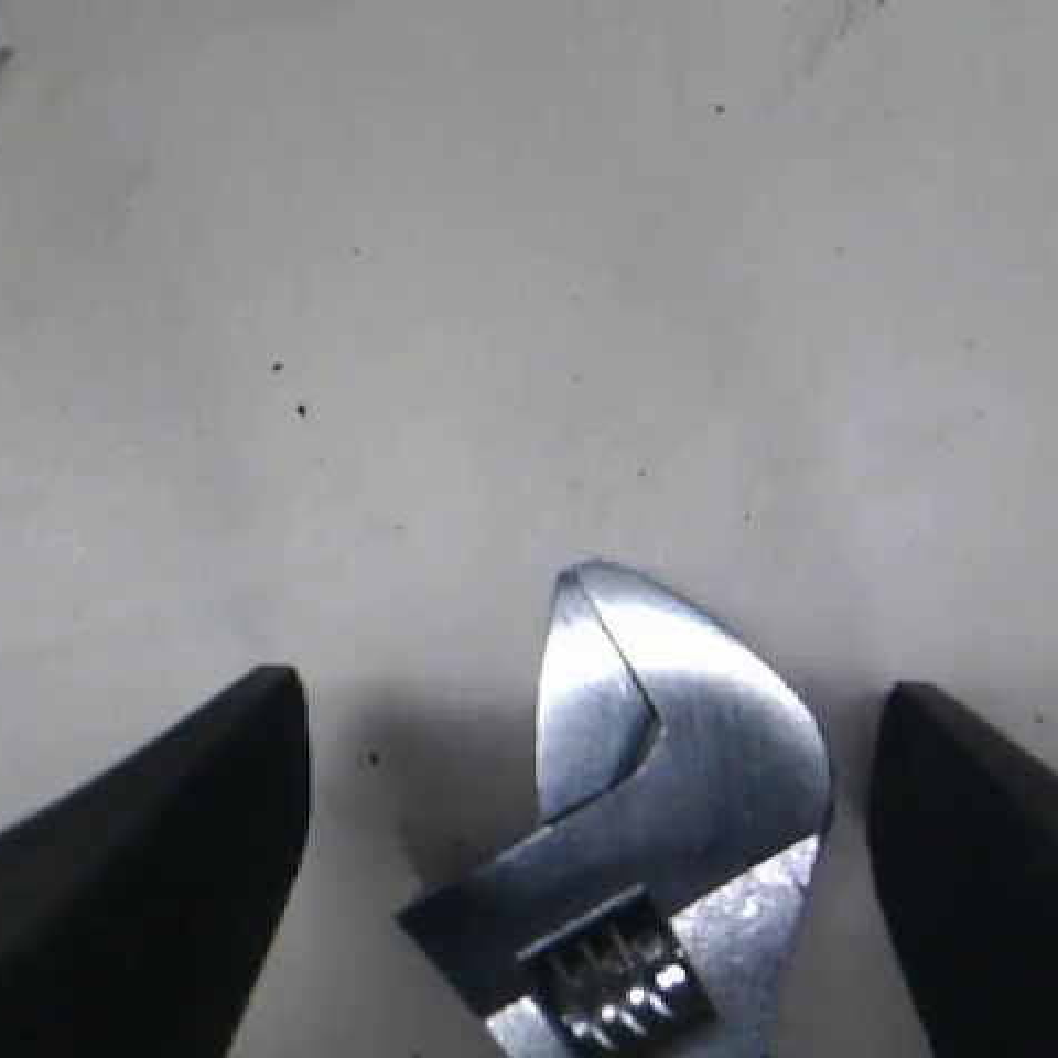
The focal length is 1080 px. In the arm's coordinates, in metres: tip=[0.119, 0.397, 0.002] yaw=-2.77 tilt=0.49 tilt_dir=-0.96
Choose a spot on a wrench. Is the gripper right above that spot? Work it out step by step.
Wrench: pixel (682, 827)
Where the gripper would land: (578, 788)
Error right in the image ≈ 0.011 m
Error up in the image ≈ -0.003 m
Image right, in the arm's axes = (cos(yaw), sin(yaw)) = (cos(-2.77), sin(-2.77)) = (-0.932, -0.363)
Image up, in the arm's axes = (-sin(yaw), cos(yaw)) = (0.363, -0.932)
Move = error right × image right + error up × image up = 0.011 × (-0.932, -0.363) + (-0.003) × (0.363, -0.932) = (-0.011, -0.001) m
New position = tip + move = (0.119, 0.397) + (-0.011, -0.001) = (0.108, 0.396) m
Distance to move = √((-0.011)² + (-0.001)²) = 0.011 m
Lined up (within 0.02 m)? 0.011 < 0.02, so yes
